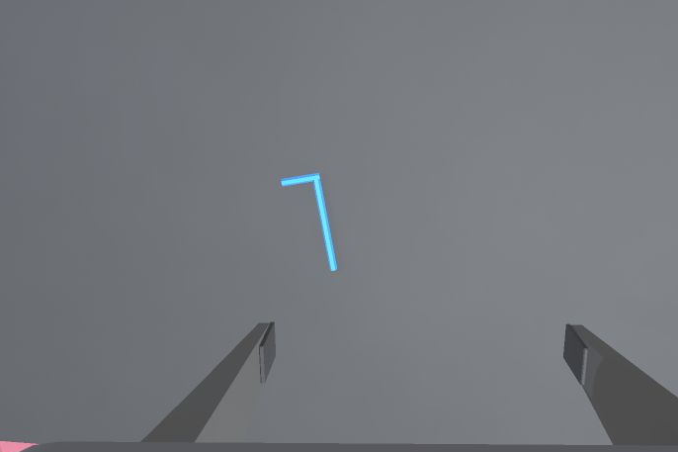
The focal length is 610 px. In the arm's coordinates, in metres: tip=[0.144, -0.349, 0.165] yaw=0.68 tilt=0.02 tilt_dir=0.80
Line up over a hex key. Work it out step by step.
Hex key: at (321, 211)
Where the gripper would land: (402, 238)
Gap right in the image ≈ -0.038 m
Gap up in the image ≈ 0.014 m
Image right, in the arm's axes = (cos(yaw), sin(yaw)) = (cos(0.68), sin(0.68)) = (0.778, 0.629)
Image up, in the arm's axes = (-sin(yaw), cos(yaw)) = (-0.629, 0.778)
Move = gap right * image right + gap up * image up = -0.038 * (0.778, 0.629) + 0.014 * (-0.629, 0.778) = (-0.038, -0.013) m
Goal = tip + move = (0.144, -0.349) + (-0.038, -0.013) = (0.106, -0.362) m
Length of the move = sqrt((-0.038)^2 + (-0.013)^2) = 0.040 m
Lined up to begin with (within 0.02 m)? 0.040 >= 0.02, so no
